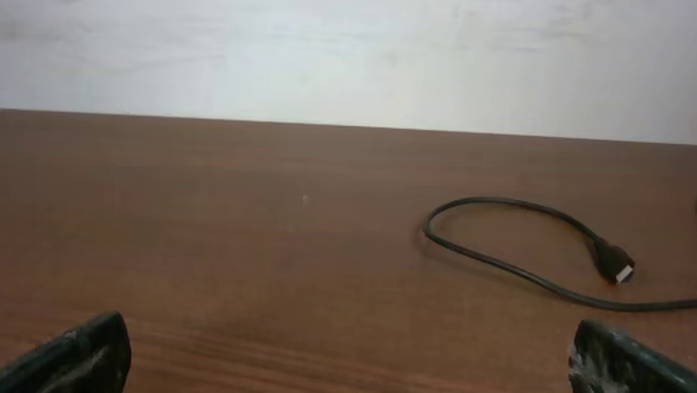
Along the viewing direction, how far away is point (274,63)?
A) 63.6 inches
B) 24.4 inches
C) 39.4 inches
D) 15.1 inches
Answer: B
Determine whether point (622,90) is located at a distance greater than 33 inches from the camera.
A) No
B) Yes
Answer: A
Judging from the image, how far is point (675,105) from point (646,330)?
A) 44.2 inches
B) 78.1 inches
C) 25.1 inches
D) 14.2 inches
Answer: D
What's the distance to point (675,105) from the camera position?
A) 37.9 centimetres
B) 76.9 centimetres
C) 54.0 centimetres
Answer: C
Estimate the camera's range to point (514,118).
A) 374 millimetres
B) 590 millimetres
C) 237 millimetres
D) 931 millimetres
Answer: B
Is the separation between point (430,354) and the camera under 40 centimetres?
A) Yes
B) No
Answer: A
